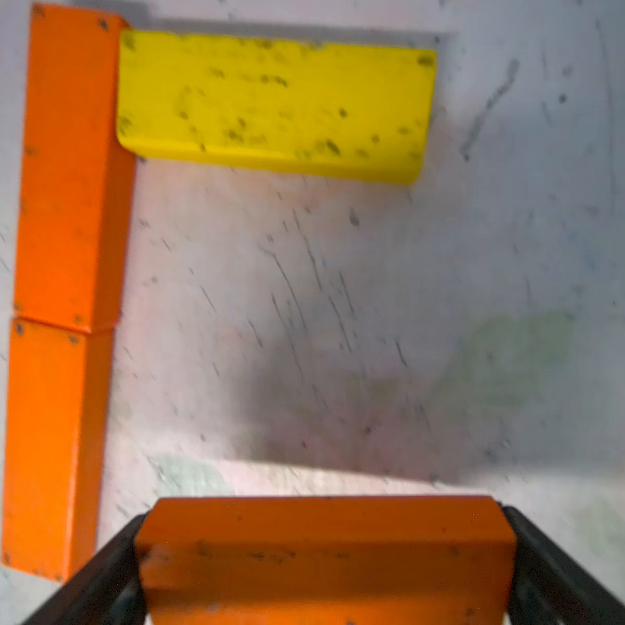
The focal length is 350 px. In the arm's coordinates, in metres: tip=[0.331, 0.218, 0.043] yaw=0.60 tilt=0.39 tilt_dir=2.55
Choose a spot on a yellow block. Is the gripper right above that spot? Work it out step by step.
Yellow block: at (272, 104)
Where the gripper would land: (331, 467)
Gap right in the picture ~ -0.016 m
Gap up in the picture ~ 0.108 m
Picture right, in the arm's axes = (cos(yaw), sin(yaw)) = (cos(0.60), sin(0.60)) = (0.825, 0.565)
Picture up, in the arm's axes = (-sin(yaw), cos(yaw)) = (-0.565, 0.825)
Move = gap right * picture right + gap up * picture up = -0.016 * (0.825, 0.565) + 0.108 * (-0.565, 0.825) = (-0.074, 0.080) m
New position = tip + move = (0.331, 0.218) + (-0.074, 0.080) = (0.257, 0.298) m
Length of the move = sqrt((-0.074)**2 + 0.080**2) = 0.109 m
Lined up (within 0.02 m)? 0.109 >= 0.02, so no
